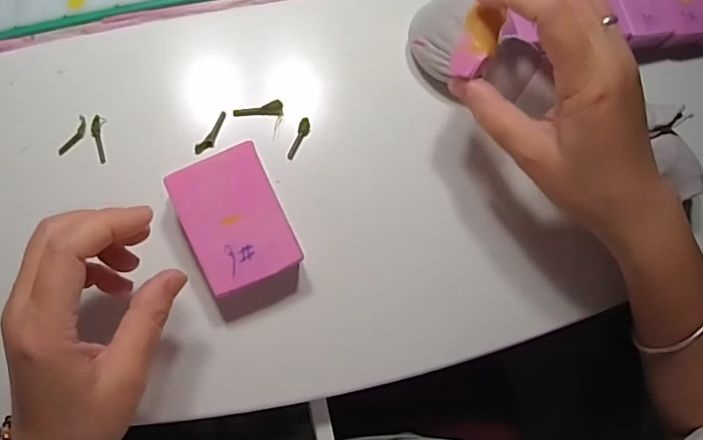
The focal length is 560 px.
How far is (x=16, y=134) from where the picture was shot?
311 mm

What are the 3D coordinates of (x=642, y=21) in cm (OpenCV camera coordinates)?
(22.3, -13.5, 35.6)

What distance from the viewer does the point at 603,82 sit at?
23.5 centimetres

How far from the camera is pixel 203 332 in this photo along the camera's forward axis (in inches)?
12.39

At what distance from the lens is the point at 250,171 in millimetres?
298

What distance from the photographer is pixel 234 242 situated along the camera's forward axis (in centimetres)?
29.2

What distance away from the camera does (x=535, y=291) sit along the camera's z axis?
346 millimetres

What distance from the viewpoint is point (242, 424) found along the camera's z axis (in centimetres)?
39.6

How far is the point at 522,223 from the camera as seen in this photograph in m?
0.353

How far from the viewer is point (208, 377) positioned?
31.2 centimetres

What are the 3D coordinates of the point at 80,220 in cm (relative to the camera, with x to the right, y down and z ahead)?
(-11.5, 0.4, 21.8)

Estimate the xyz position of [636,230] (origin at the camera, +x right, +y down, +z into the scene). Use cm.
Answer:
(14.7, 1.2, 26.2)
